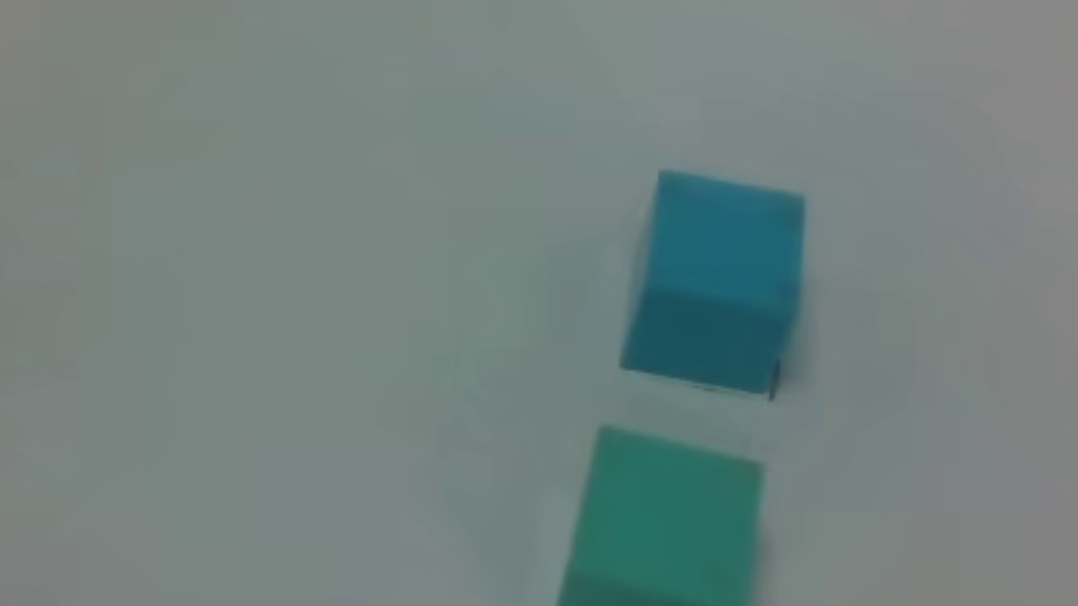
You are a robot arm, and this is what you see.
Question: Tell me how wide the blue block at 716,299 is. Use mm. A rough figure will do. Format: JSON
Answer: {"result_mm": 42}

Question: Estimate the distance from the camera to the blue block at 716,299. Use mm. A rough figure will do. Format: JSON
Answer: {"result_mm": 405}

